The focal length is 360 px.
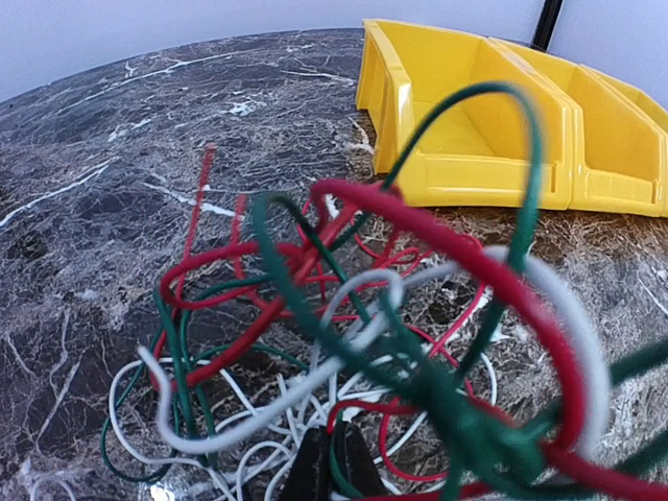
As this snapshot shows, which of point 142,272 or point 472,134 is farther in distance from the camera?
point 472,134

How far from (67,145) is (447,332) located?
33.4 centimetres

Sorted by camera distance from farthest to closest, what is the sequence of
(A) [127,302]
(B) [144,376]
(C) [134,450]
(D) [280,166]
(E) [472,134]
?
1. (E) [472,134]
2. (D) [280,166]
3. (A) [127,302]
4. (B) [144,376]
5. (C) [134,450]

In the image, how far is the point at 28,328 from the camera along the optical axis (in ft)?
0.476

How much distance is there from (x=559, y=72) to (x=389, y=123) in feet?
0.803

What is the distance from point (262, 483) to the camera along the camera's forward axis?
116 millimetres

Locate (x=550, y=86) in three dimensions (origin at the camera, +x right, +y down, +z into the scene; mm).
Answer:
(157, -115, 197)

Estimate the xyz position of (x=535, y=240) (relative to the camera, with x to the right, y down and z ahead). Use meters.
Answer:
(0.139, -0.007, 0.210)

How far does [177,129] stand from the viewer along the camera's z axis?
10.56 inches

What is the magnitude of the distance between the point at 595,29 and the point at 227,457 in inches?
37.51

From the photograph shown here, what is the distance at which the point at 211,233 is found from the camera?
0.644 ft

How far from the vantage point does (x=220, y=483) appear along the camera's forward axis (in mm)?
114

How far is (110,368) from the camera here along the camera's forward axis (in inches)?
5.47

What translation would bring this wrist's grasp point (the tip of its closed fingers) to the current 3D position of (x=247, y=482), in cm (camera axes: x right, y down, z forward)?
(-3.2, 3.4, 2.3)

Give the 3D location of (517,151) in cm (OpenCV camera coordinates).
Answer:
(14.3, -7.4, 23.4)

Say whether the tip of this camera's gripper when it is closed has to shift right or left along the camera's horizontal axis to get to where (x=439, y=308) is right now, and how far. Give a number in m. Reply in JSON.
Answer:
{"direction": "right", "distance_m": 0.055}

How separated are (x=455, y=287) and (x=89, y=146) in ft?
0.988

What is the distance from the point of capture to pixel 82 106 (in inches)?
11.93

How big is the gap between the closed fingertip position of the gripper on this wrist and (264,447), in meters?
0.048

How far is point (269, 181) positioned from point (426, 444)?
0.583 feet

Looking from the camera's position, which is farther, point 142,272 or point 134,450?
point 142,272

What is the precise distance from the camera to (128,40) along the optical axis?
0.404 m

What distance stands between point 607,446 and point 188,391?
0.650 feet

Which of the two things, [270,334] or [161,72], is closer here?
[270,334]

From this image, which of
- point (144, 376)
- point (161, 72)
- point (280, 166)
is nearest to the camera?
point (144, 376)

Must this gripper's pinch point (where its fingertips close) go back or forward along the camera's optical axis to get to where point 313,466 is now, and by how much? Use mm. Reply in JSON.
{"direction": "back", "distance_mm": 21}

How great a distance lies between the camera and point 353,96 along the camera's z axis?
31.8cm
